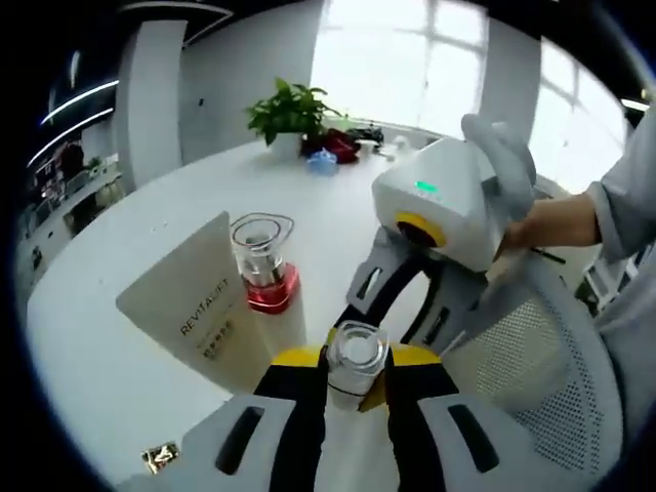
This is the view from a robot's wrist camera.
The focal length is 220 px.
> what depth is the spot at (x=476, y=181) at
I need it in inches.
Close to 3.0 inches.
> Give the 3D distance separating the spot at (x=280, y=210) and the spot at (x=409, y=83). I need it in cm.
Roughly 200.5 centimetres in a straight line.
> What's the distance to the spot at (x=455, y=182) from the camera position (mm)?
Depth: 79 millimetres.
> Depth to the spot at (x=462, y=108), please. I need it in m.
1.558 metres, roughly.
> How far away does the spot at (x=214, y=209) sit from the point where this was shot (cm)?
45.9 centimetres, roughly.
